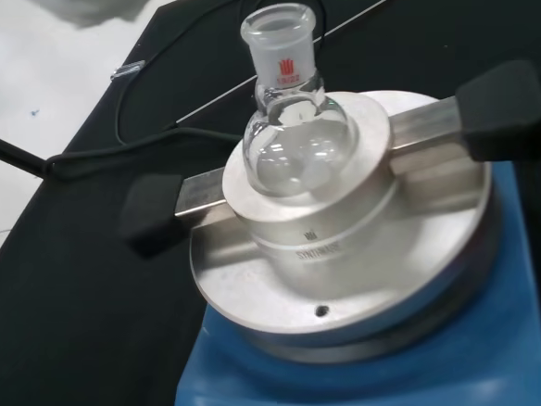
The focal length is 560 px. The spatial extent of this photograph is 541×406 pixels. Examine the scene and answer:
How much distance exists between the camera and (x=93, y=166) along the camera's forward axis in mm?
578

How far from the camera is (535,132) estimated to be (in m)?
0.204

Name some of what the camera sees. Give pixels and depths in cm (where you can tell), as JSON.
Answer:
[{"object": "small clear round flask", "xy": [292, 139]}, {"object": "heater", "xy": [350, 394], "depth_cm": 22.9}, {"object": "round metal top plate", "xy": [350, 264], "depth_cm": 23.1}]

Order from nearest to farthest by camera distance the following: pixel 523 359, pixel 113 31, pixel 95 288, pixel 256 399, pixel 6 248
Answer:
pixel 523 359, pixel 256 399, pixel 95 288, pixel 6 248, pixel 113 31

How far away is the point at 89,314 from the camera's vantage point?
42.5 cm

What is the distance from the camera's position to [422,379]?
0.220 metres

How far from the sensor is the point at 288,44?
0.671 ft

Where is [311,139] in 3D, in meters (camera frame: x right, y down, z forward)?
(0.016, -0.025, 0.220)

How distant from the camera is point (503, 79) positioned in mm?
223

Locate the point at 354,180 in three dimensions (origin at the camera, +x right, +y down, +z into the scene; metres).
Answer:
(0.032, -0.009, 0.217)

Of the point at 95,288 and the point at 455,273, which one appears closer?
the point at 455,273

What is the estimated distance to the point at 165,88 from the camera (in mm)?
628

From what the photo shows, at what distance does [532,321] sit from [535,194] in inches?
5.08

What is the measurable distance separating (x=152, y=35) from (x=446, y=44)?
1.406 feet

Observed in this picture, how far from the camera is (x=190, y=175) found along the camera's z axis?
490mm

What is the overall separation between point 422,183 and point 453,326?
6.1 centimetres

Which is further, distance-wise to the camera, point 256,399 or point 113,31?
point 113,31

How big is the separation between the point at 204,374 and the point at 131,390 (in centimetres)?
11.6
